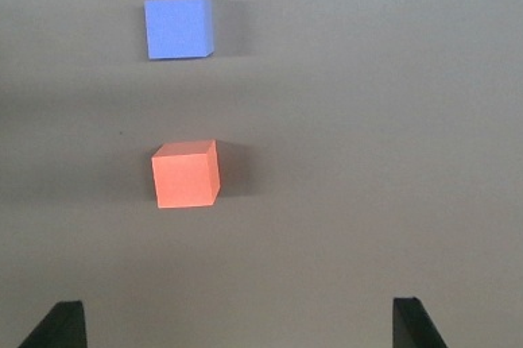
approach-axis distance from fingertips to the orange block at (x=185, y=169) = 40.3 cm
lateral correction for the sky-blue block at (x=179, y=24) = left by 8.2 cm
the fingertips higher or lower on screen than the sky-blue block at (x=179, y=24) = lower
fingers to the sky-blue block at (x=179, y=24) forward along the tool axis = 38.4 cm
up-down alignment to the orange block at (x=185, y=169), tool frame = down by 4.3 cm
